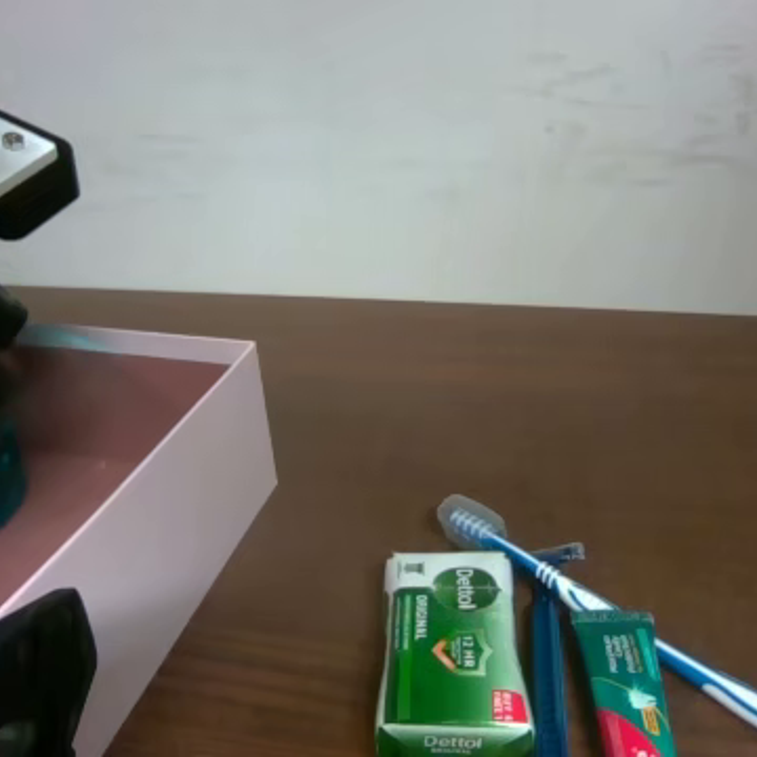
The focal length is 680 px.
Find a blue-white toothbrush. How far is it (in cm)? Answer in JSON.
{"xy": [474, 526], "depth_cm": 33.3}
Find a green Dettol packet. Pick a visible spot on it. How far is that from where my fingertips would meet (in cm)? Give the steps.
Where the fingertips would meet: pixel (417, 626), depth: about 9.5 cm
Green Dettol packet: pixel (455, 711), depth: about 23.7 cm
Ahead = object depth - fingertip depth = 23.7 - 9.5 = 14.2 cm
Right of the fingertips: about 1.3 cm
Down from the fingertips: about 8.2 cm
Distance = sqrt(ahead^2 + right^2 + down^2) = sqrt(14.2^2 + 1.3^2 + 8.2^2) = 16.4 cm
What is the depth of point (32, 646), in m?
0.082
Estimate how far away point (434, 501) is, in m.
0.385
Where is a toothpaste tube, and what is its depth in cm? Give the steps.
Location: (615, 631)
Edges: (592, 689), (661, 678)
Apparent size = sqrt((661 - 592)^2 + (689 - 678)^2) = 70 px
Physical size: about 2.7 cm
Depth = focal length * physical size / apparent size = 680 * 2.7 / 70 = 26.2 cm
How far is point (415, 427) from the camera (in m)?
0.451
